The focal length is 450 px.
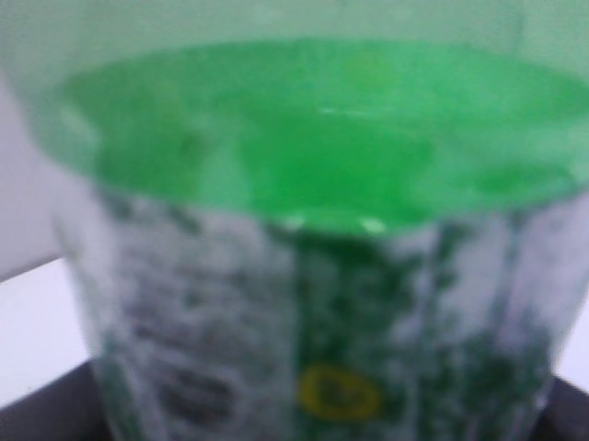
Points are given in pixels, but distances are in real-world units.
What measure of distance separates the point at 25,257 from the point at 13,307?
38mm

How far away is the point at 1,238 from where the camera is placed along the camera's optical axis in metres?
0.248

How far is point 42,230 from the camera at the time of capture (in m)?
0.258

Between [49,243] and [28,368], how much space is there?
0.086m

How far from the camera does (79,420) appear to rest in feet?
0.216

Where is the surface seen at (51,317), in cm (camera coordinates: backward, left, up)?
(-20.4, 11.0, -4.9)

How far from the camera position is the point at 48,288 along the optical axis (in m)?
0.219

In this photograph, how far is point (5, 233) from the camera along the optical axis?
0.251 meters

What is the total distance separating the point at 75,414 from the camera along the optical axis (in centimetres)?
6.7

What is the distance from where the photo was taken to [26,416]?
6.6 cm

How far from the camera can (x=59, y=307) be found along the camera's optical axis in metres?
0.210

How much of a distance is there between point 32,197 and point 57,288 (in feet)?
0.259

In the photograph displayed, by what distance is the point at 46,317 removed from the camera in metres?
0.204

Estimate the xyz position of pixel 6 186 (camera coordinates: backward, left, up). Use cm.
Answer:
(-26.0, 16.5, 1.2)

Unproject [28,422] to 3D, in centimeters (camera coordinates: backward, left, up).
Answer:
(-6.4, 3.8, -3.0)
